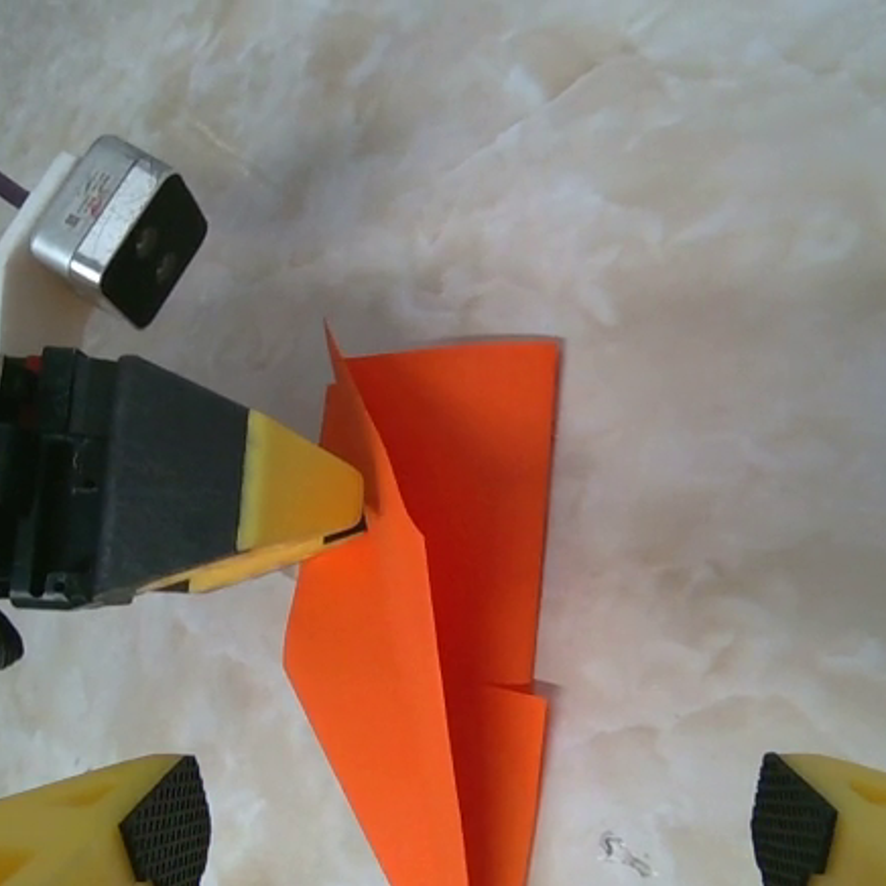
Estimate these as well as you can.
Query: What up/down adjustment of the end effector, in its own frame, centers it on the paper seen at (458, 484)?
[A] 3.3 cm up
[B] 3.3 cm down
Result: B
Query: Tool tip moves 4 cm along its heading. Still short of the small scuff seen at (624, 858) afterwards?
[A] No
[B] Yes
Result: B
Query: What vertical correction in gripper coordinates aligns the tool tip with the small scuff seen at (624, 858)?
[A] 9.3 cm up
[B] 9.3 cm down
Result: B
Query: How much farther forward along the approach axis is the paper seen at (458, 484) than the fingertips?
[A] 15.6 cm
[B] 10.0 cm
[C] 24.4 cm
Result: A
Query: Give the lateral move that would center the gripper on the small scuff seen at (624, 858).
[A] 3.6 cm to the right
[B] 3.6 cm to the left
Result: A
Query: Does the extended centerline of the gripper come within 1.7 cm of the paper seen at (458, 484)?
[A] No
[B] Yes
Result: A
